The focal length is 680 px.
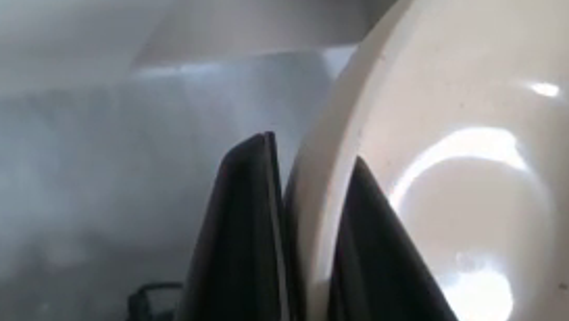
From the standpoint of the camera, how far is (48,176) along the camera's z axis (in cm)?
89.8

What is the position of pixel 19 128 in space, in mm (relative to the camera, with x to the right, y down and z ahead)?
(-354, -43, 893)

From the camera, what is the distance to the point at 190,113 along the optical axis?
1011 millimetres

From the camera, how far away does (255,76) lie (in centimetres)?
107.6

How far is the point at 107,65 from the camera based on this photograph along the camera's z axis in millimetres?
794

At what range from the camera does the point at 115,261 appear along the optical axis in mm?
917

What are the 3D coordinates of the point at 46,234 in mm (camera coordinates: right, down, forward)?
(-316, 98, 882)

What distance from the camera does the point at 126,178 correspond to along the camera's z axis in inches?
37.24

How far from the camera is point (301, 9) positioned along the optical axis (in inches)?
38.59

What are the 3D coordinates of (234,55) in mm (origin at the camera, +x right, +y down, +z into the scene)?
(-69, -141, 925)

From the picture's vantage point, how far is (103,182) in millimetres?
931

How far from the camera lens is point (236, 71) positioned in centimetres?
106.3
